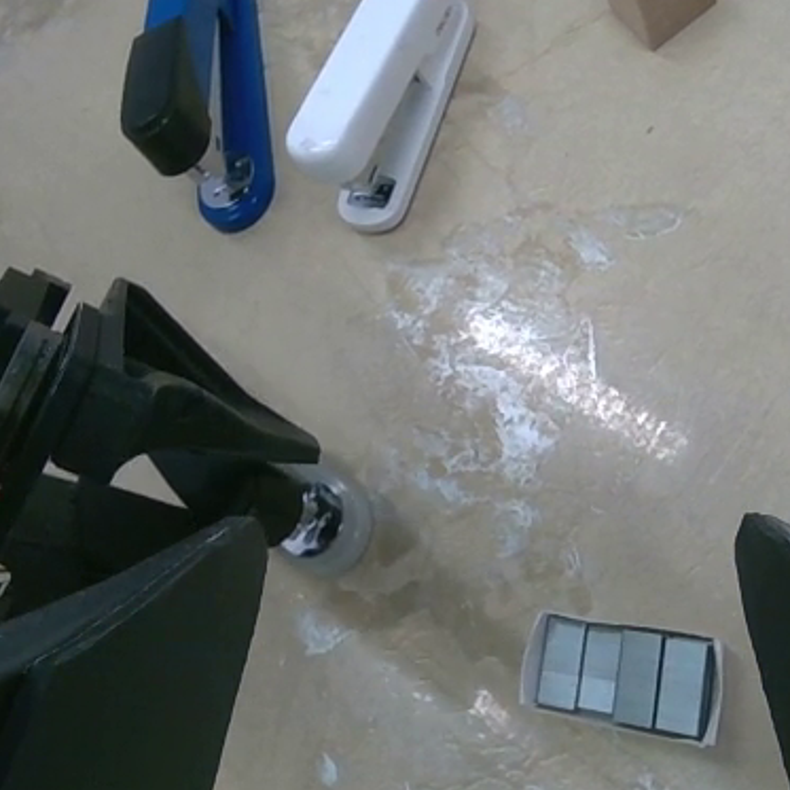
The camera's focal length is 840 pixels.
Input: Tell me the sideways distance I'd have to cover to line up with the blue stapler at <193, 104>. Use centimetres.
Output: It's 12.1 cm to the left.
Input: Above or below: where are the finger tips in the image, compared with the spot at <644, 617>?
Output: The finger tips appear above the spot at <644, 617> in the image.
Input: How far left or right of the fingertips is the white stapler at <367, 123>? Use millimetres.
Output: 48 mm to the left.
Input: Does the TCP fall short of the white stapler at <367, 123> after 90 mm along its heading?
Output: yes
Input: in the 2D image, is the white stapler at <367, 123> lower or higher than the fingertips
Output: The white stapler at <367, 123> is higher in the 2D image.
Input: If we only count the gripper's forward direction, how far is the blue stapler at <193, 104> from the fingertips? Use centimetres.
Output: Still 22.6 cm.
